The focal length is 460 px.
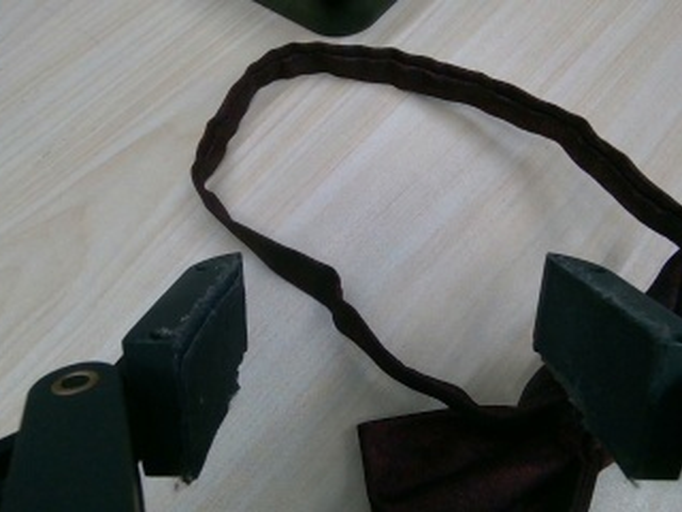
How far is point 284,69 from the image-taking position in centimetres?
18.5

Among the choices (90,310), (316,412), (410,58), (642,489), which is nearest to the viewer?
(642,489)

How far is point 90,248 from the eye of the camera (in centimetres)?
16.5

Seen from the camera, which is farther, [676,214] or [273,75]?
[273,75]

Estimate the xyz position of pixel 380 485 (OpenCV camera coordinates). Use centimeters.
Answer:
(1.0, 6.0, 12.0)

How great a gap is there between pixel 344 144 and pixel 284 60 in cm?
4.5

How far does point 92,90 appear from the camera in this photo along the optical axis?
0.643ft

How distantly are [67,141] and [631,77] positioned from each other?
0.220 m

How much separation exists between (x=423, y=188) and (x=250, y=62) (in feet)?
0.305

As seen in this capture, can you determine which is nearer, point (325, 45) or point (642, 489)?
point (642, 489)

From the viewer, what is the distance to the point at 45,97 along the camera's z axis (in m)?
0.198

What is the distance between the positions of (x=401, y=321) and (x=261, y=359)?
0.045 metres

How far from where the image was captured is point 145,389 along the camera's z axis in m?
0.070

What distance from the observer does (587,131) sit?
15.7cm

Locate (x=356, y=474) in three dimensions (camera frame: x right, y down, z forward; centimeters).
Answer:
(0.4, 6.0, 12.7)

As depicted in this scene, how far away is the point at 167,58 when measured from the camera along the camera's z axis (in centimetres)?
19.9

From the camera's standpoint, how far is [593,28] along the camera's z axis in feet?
0.593

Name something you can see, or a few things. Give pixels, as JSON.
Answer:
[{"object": "dark bow tie", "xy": [476, 459]}]
